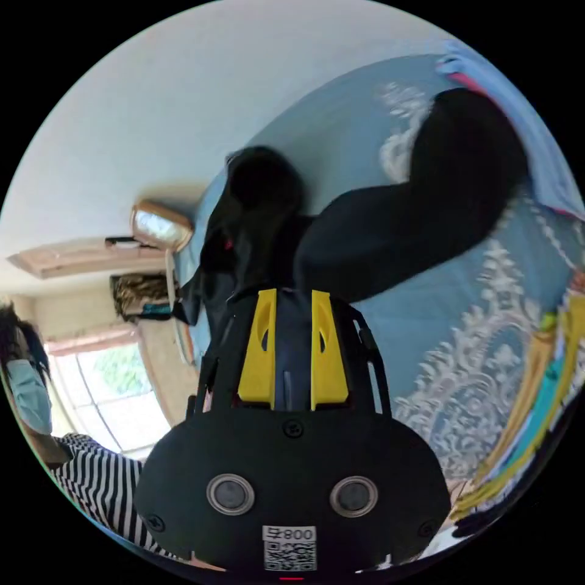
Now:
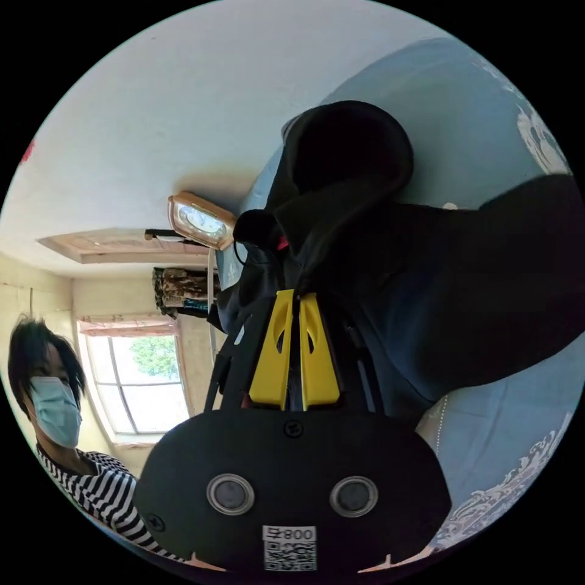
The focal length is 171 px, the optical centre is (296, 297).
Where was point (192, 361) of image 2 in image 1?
[158, 366]
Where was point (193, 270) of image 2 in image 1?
[148, 274]
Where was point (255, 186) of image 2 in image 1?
[205, 195]
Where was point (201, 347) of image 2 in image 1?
[166, 352]
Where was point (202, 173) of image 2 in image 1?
[162, 189]
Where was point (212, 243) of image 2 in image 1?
[168, 246]
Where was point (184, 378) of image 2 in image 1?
[155, 385]
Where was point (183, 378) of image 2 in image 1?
[154, 385]
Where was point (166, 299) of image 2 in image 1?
[126, 306]
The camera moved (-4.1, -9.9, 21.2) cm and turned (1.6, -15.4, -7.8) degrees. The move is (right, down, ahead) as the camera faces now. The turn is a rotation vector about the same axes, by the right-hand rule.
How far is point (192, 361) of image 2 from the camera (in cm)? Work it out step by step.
In image 1: (158, 366)
Lens distortion: too large to triangulate
Estimated depth ≈ 196.0 cm
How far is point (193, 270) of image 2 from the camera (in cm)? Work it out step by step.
In image 1: (148, 274)
Lens distortion: too large to triangulate
Estimated depth ≈ 154.6 cm
